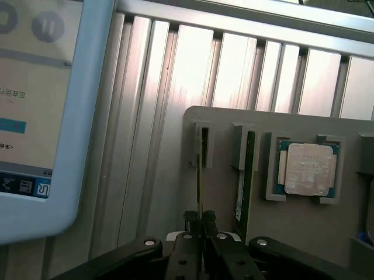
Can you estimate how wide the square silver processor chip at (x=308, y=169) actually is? ~4 centimeters.
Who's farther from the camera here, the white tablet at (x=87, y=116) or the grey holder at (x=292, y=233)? The grey holder.
